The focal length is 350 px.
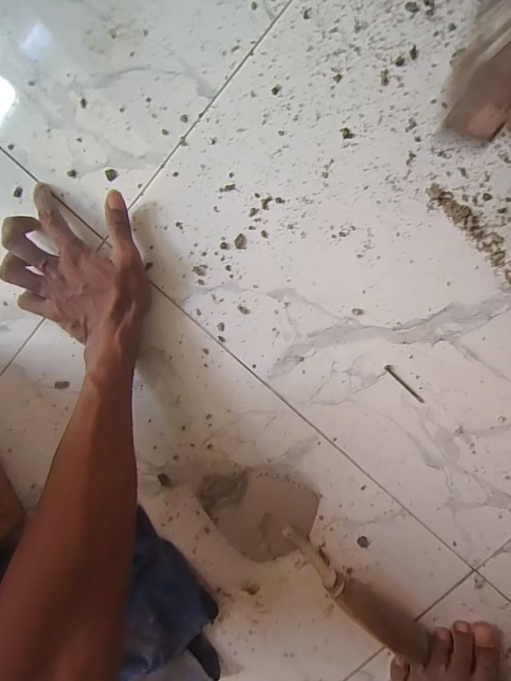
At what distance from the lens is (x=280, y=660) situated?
388 millimetres

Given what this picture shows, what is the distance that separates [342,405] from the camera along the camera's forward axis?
0.347m

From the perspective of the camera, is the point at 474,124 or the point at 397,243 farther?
the point at 397,243

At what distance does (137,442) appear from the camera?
0.369 meters

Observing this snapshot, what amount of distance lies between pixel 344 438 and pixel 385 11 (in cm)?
38.8

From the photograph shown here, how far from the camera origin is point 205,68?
1.057 ft

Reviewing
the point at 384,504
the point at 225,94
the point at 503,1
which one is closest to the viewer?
the point at 503,1

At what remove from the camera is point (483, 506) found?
34.9 centimetres

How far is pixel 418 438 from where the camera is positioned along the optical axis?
0.347 meters

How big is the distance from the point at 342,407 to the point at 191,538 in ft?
0.705

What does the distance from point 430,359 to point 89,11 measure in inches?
17.88

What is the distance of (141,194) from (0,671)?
1.150 feet

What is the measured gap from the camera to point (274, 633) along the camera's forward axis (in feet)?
1.259

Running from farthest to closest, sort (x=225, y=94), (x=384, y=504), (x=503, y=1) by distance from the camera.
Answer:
(x=384, y=504)
(x=225, y=94)
(x=503, y=1)

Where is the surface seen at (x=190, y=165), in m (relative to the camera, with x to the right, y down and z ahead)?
(-0.062, -0.165, 0.332)

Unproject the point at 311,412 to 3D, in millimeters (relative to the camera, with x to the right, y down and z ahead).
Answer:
(56, 72, 352)

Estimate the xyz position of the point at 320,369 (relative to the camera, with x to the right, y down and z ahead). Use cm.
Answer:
(6.4, 2.9, 34.7)

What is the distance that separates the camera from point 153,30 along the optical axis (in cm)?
32.4

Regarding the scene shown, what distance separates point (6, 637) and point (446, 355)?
0.379 m

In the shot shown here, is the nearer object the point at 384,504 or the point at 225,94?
the point at 225,94

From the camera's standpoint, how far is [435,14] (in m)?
0.303

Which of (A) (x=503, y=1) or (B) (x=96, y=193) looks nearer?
(A) (x=503, y=1)

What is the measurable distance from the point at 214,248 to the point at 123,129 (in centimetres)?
13.9
